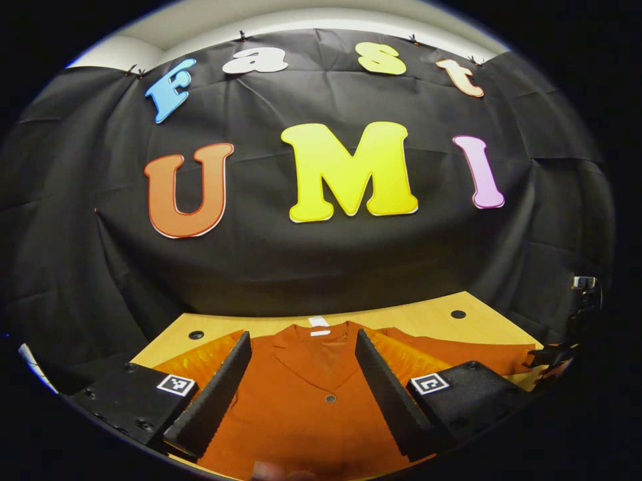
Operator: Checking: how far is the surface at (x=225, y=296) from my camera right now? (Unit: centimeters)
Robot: About 63.0 cm from the camera.
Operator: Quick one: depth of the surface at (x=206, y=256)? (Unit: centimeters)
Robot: Around 58.3 cm.
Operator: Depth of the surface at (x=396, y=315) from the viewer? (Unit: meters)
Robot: Close to 0.623 m.
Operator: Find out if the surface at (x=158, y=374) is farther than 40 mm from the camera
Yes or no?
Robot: yes
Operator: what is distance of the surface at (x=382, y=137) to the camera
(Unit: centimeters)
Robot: About 54.9 cm from the camera.
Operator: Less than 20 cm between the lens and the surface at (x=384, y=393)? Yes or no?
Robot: yes
